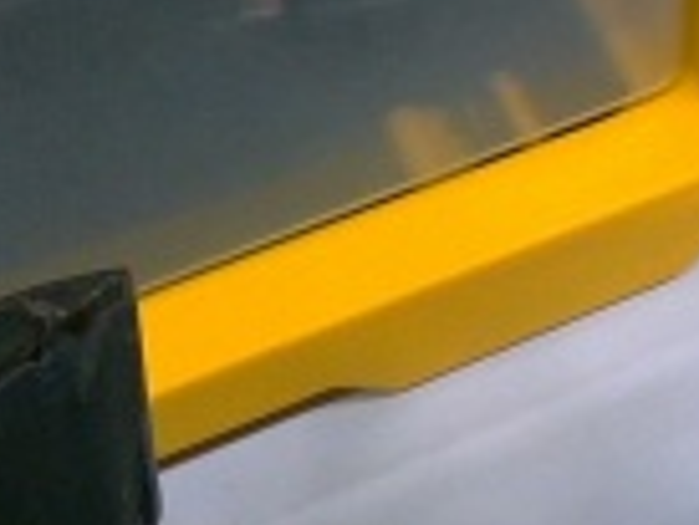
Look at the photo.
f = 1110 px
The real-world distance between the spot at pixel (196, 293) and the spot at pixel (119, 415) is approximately 0.064 m.
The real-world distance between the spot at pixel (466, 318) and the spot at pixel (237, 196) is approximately 0.035 m.
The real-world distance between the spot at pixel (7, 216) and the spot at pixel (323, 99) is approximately 0.037 m.
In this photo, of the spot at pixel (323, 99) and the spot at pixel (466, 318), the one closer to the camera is the spot at pixel (323, 99).
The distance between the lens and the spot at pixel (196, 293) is 0.152 m.
